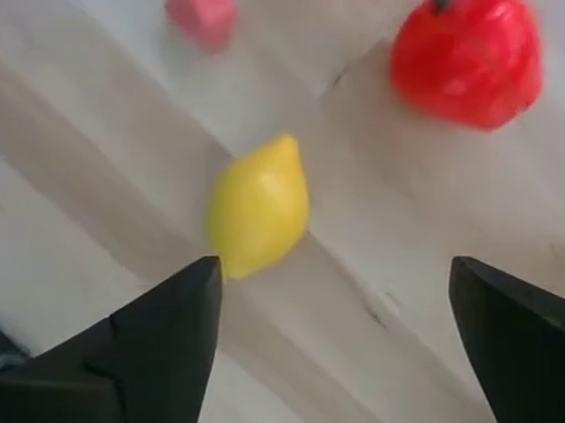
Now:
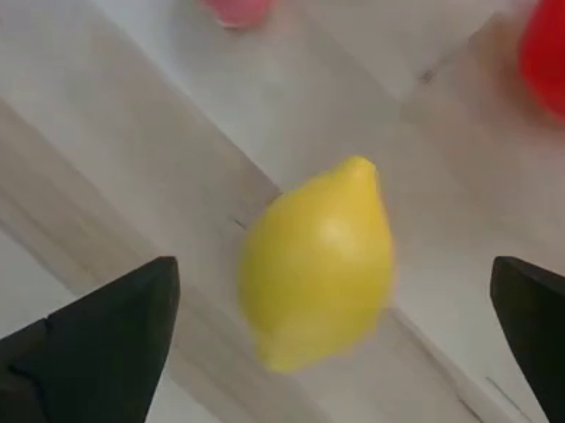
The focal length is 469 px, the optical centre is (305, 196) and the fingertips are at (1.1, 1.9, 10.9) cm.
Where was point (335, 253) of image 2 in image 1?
[269, 196]
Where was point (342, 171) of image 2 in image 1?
[274, 143]
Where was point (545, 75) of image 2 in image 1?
[401, 79]
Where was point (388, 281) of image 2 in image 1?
[305, 214]
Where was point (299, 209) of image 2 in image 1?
[245, 168]
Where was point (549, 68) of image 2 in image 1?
[403, 74]
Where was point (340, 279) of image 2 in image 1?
[272, 214]
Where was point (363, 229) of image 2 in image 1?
[288, 180]
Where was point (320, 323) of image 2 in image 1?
[259, 239]
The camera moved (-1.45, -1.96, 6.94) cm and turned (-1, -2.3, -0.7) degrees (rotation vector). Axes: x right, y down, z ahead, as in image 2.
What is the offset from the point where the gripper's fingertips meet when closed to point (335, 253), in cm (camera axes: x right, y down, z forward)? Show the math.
In image 1: (269, 196)
Lens distortion: small
Without the rotation = (269, 196) rotated by (1, 2.3, 0.7) degrees = (288, 187)
Disparity in y = 187 - 253 = -66 px
Pixels from centre = 187 - 196 = -9 px
Depth = (focal length * move down - pixels from centre * move ahead) / disparity = (469 * (-1.96) - (-9) * 6.94) / (-66) = (-919.24 - (-62.46)) / (-66) = -856.78 / (-66) = 13.0 cm
Right of the camera = (x - centre x) * depth / focal length = (335 - 305) * 13.0 / 469 = 0.8 cm
Down from the camera = (y - centre y) * depth / focal length = (253 - 196) * 13.0 / 469 = 1.6 cm
From the fingertips = (right, down, depth) - fingertips = (0.8, 1.6, 13.0) - (1.1, 1.9, 10.9) = (-0.3, -0.3, 2.1) cm
Would the fingertips close on that exact spot? no
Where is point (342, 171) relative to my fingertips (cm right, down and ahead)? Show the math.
In image 1: (274, 143)
Lens distortion: small
Without the rotation = (274, 143) rotated by (1, 2.3, 0.7) degrees = (294, 135)
Disparity in x = 294 - 342 = -48 px
Pixels from centre = 294 - 305 = -11 px
Depth = (focal length * move right - pixels from centre * move ahead) / disparity = (469 * (-1.45) - (-11) * 6.94) / (-48) = (-680.05 - (-76.34)) / (-48) = -603.71 / (-48) = 12.6 cm
Right of the camera = (x - centre x) * depth / focal length = (342 - 305) * 12.6 / 469 = 1.0 cm
Down from the camera = (y - centre y) * depth / focal length = (171 - 196) * 12.6 / 469 = -0.7 cm
From the fingertips = (right, down, depth) - fingertips = (1.0, -0.7, 12.6) - (1.1, 1.9, 10.9) = (-0.1, -2.6, 1.7) cm
Would the fingertips close on that exact spot? no
